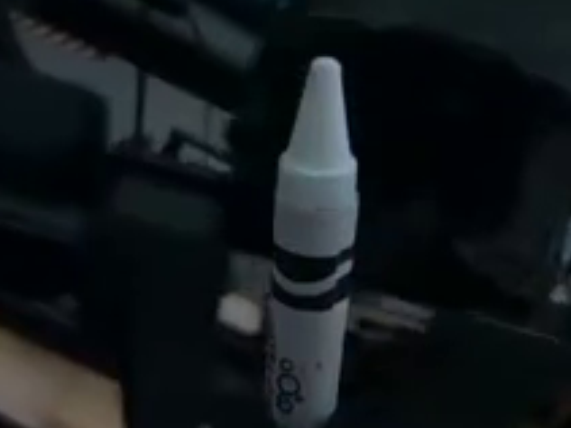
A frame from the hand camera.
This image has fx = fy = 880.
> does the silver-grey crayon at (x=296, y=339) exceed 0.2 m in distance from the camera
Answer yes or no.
No
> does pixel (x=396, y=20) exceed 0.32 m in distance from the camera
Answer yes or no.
No
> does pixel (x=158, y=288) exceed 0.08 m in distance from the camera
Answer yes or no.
Yes
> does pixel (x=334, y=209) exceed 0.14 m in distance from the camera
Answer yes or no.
No
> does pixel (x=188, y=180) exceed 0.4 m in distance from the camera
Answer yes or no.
No
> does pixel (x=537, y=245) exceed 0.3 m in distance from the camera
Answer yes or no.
No
